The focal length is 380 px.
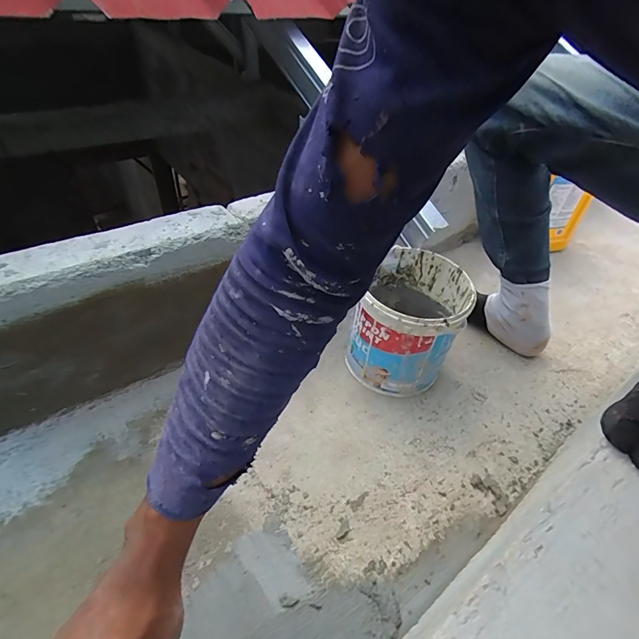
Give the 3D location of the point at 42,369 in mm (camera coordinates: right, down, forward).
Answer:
(-375, 68, 519)

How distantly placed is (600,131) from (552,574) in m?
0.449

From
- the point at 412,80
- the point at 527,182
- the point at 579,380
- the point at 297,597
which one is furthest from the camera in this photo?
the point at 579,380

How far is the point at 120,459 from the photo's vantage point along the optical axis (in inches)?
21.26

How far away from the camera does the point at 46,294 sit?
0.467 m

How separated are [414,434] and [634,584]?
1.143 feet

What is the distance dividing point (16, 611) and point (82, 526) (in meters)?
0.092

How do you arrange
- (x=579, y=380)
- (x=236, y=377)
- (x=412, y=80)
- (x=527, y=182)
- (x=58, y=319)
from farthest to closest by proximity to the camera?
(x=579, y=380), (x=527, y=182), (x=58, y=319), (x=236, y=377), (x=412, y=80)

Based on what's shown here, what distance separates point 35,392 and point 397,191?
1.853 feet

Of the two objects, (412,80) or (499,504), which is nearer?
(412,80)

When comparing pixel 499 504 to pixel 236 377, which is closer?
pixel 236 377

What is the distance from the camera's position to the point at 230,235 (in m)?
0.593

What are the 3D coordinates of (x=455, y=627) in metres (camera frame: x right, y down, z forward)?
(0.088, 0.200, 0.249)

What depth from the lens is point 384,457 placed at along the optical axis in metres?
0.585

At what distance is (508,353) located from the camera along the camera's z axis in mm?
767

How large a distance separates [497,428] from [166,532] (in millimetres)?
543

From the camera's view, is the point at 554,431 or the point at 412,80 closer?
the point at 412,80

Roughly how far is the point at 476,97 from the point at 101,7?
0.652 m

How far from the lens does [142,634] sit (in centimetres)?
26.3

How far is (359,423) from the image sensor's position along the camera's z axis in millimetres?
627

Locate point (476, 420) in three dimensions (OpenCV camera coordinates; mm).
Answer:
(266, 171, 647)

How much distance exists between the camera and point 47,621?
409 mm

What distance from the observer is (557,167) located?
53.5 cm
